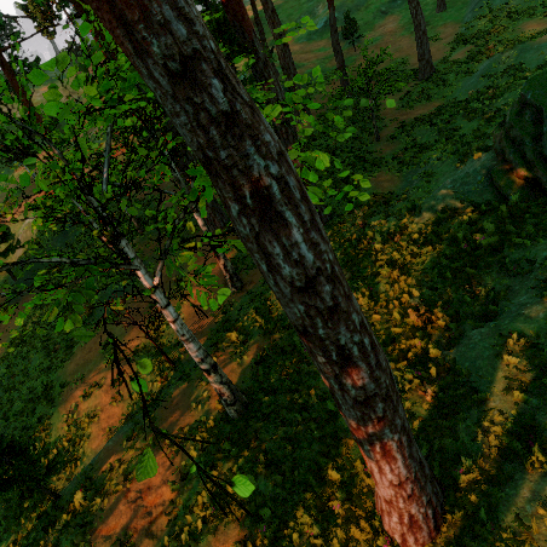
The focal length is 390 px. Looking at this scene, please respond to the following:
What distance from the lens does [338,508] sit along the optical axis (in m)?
8.29

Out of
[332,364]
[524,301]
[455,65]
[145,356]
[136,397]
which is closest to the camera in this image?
[332,364]

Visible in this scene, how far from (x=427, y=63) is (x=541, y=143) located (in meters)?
18.4

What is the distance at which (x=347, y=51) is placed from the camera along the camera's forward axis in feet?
123

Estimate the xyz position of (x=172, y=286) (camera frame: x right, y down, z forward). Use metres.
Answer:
(-5.32, 0.62, 20.25)

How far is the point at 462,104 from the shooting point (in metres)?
19.0

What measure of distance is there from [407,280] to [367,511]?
20.5 feet

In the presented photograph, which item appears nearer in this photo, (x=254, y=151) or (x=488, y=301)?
(x=254, y=151)

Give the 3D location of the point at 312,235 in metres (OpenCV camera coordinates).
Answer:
(0.37, -0.37, 3.66)

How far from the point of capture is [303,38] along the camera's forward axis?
4383cm

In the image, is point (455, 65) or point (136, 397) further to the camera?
point (455, 65)

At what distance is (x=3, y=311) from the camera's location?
739 centimetres

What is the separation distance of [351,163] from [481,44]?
44.2 feet

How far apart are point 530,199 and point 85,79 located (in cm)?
1220

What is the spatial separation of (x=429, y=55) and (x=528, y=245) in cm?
2129

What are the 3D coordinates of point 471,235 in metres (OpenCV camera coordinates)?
(5.68, -1.13, 11.24)

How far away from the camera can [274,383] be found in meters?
12.0

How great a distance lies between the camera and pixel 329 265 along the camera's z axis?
12.7ft

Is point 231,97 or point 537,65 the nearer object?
point 231,97

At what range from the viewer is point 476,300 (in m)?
10.0

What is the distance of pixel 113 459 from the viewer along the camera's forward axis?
13.0m

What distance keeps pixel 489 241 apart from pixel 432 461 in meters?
5.86

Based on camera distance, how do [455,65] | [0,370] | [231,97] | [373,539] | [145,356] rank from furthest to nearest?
[455,65], [0,370], [145,356], [373,539], [231,97]
